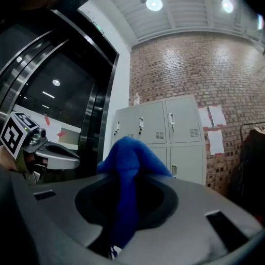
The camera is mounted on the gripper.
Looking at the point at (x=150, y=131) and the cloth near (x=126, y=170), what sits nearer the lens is the cloth near (x=126, y=170).
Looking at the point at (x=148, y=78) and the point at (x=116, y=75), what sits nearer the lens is the point at (x=116, y=75).
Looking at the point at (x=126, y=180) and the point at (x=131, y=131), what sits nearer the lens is the point at (x=126, y=180).
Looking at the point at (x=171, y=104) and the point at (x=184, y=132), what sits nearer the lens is the point at (x=184, y=132).
